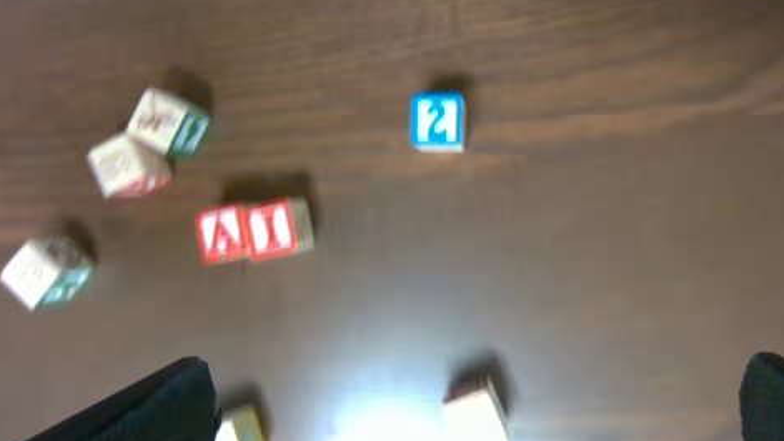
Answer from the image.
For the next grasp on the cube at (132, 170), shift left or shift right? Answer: Left.
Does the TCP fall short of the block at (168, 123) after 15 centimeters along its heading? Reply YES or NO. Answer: YES.
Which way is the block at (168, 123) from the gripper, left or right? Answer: Left.
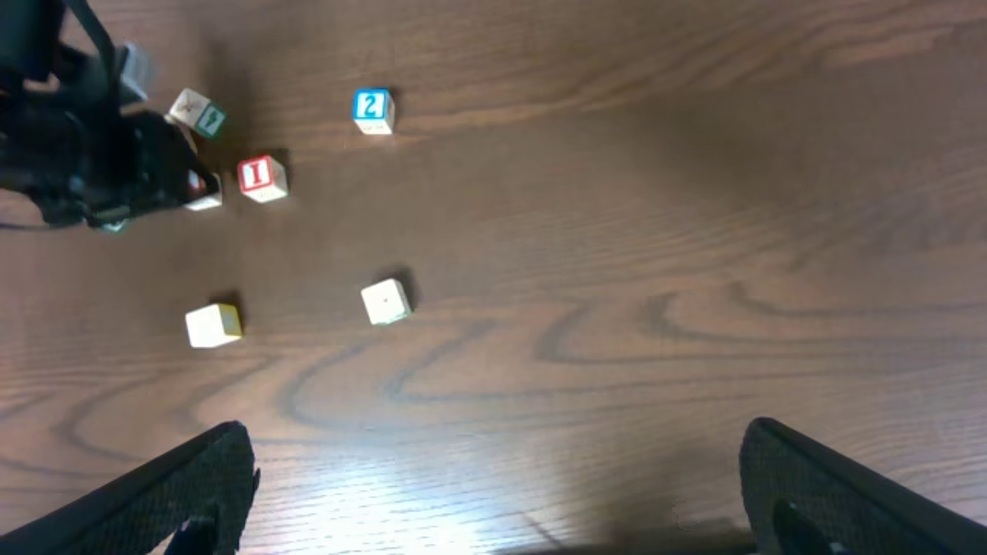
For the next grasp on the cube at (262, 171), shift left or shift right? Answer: Left.
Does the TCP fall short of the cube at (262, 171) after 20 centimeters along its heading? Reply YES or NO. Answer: YES.
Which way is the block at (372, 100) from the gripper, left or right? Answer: Left.
